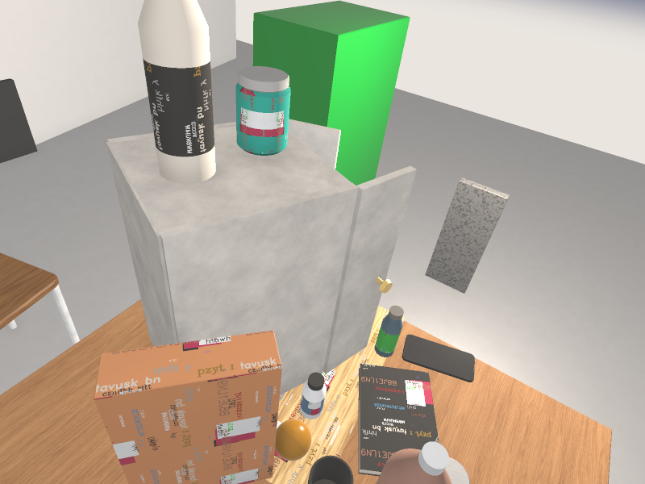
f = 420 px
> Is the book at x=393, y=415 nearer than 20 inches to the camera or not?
No.
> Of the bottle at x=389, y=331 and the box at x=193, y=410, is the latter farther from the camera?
No.
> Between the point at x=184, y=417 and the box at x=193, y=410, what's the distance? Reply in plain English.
~0.7 inches
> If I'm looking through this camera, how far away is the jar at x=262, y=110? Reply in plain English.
Looks like 23.5 inches.
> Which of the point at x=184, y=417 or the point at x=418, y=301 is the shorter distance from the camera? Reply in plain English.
Closer: the point at x=184, y=417
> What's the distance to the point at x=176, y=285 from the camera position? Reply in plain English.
Somewhere near 20.4 inches.
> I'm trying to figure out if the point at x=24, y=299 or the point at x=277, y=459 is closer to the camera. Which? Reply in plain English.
That's the point at x=277, y=459.
